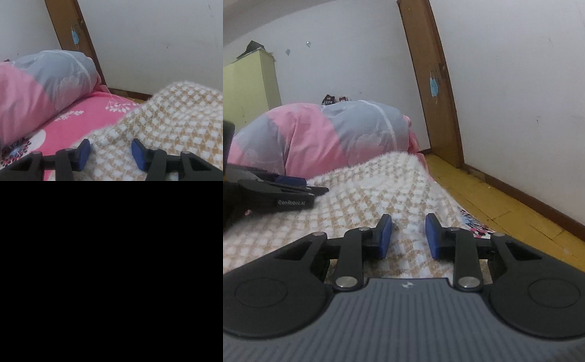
- Estimate the real-world distance between the spot at <106, 31> and the pink flowered sheet at <77, 124>. (in centimetres) No need to be exact.
- 122 centimetres.
- is the spot at <106, 31> nearer to camera compared to the pink flowered sheet at <77, 124>
Answer yes or no.
- No.
- How far away from the viewer does the spot at <120, 29> sit, in centimetres? No need to be exact.
- 124 centimetres.
- depth from camera for the spot at <73, 132>
(in centimetres) No need to be exact.
- 35 centimetres.
- What's the camera depth reading for the spot at <119, 54>, in centimetres? No need to be exact.
- 141 centimetres.
- What is the depth value of the spot at <25, 103>, in centimetres? No need to be exact.
- 39 centimetres.
- Check: the spot at <124, 3> nearer than 60 centimetres to camera? Answer yes or no.
- No.
- How much distance separates the camera from the spot at <136, 73>, in centimetres? No need to be exact.
- 136 centimetres.
